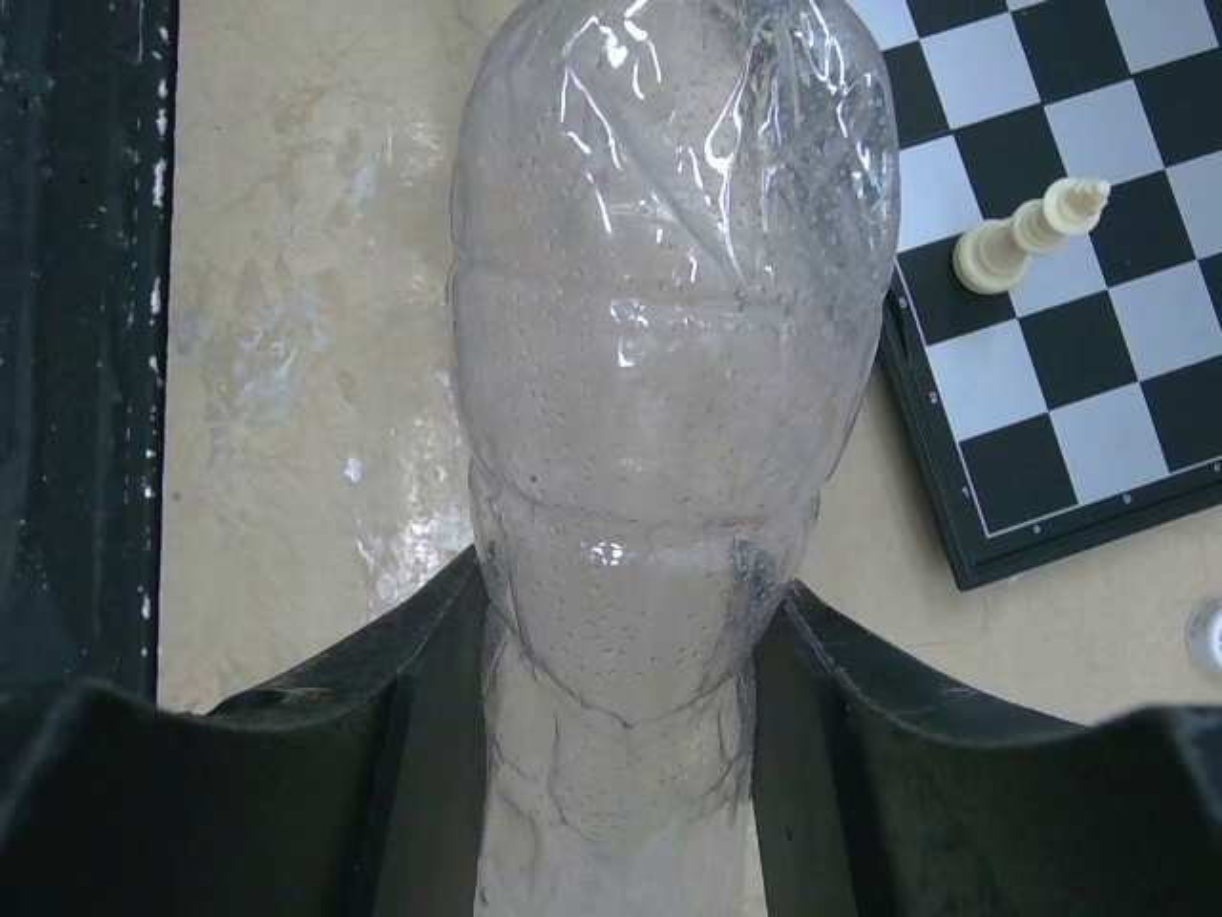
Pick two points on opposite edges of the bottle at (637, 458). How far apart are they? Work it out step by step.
Physical size ≈ 4.5 cm
Edges: (472, 458), (839, 458)
Size in the image = 839 - 472 = 367 px
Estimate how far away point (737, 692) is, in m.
0.101
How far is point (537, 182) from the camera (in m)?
0.079
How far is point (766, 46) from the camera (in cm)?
7.7
